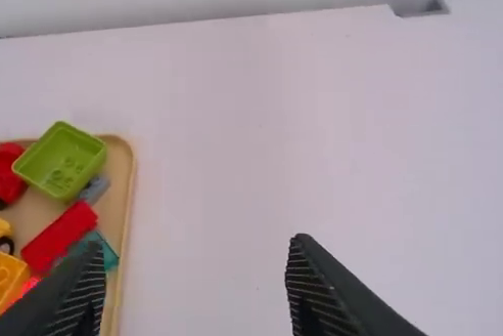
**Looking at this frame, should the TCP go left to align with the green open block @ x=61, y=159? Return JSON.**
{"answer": true}

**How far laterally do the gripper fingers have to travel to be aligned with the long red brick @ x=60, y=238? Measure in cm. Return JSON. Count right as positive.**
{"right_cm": -10.9}

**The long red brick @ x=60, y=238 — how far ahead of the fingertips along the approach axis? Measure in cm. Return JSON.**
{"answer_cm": 17.5}

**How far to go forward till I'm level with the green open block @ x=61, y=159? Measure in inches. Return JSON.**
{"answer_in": 9.7}

